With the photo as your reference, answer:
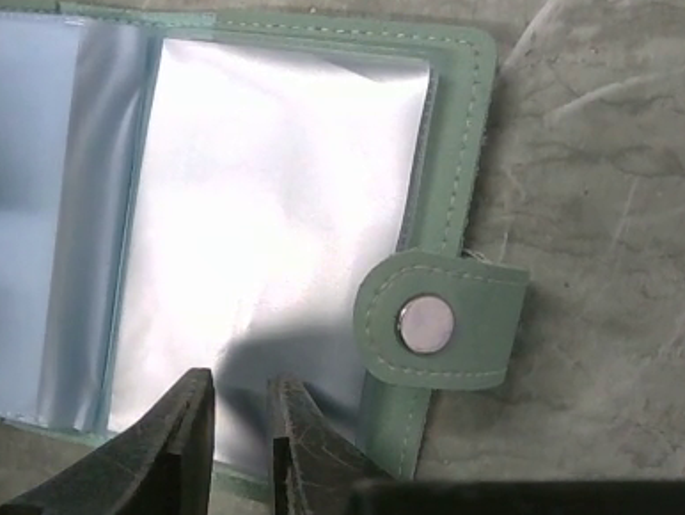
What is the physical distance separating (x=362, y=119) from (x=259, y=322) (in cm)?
4.7

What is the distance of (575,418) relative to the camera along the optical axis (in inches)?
5.52

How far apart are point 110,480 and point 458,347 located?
0.074 meters

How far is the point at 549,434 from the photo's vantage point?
0.141m

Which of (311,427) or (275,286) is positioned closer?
(311,427)

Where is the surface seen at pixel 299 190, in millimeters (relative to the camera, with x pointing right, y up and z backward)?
(-9, 13, -144)

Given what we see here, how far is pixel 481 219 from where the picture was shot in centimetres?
14.4

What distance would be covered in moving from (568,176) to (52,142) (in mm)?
110

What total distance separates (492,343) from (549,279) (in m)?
0.018

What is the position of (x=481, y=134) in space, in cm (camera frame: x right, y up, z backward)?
(2.6, 2.3, -13.9)

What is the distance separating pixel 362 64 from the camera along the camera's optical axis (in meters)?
0.141

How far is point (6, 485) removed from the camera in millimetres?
173

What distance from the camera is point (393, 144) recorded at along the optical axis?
139mm

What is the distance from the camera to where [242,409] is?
152 mm

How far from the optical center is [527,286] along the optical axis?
0.142 m

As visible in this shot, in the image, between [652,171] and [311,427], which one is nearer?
[311,427]

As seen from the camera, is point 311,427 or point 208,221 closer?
point 311,427

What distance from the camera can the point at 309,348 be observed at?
5.79 inches

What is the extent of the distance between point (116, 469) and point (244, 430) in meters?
0.066

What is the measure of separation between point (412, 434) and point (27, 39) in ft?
0.401

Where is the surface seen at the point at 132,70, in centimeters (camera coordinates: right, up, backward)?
(-4.6, 4.1, -15.1)
